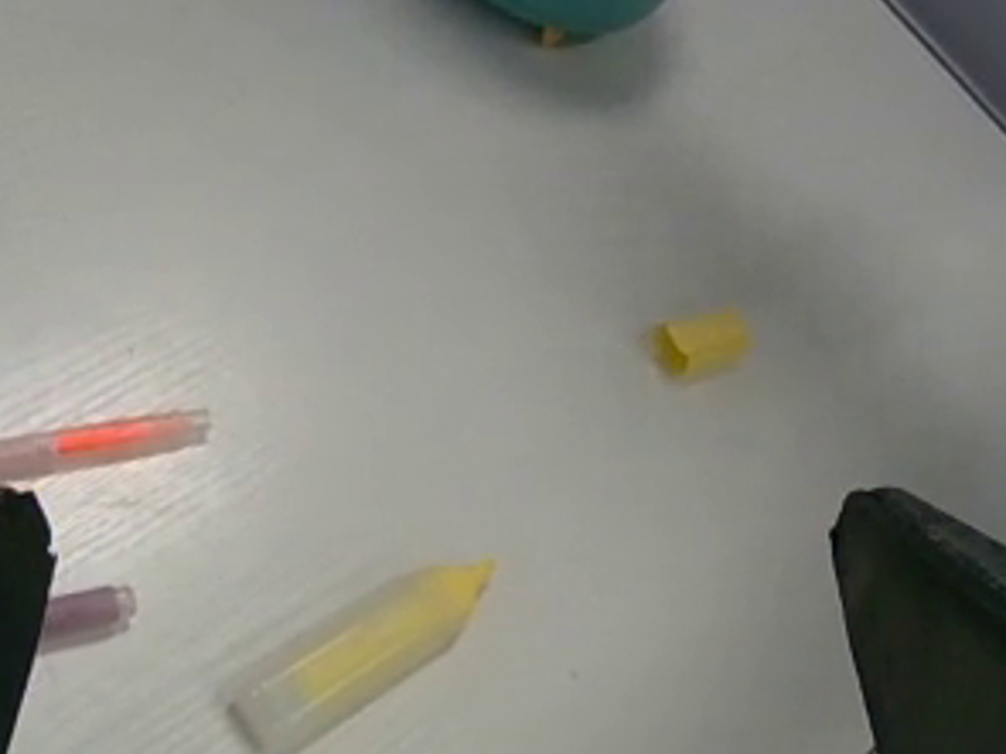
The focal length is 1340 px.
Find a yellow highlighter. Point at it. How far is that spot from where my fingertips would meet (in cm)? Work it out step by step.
Where the fingertips would meet: at (438, 513), depth ~ 14.9 cm
Yellow highlighter: at (363, 653), depth ~ 41.3 cm
Ahead = object depth - fingertip depth = 41.3 - 14.9 = 26.4 cm
Right of the fingertips ~ -3.4 cm
Down from the fingertips ~ 7.2 cm
Straight-line distance = sqrt(ahead**2 + right**2 + down**2) = sqrt(26.4**2 + (-3.4)**2 + 7.2**2) = 27.6 cm
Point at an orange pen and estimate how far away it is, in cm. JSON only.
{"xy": [15, 458], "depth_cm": 40.1}
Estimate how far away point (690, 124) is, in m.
0.646
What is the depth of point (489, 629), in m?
0.451
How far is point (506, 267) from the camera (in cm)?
54.0
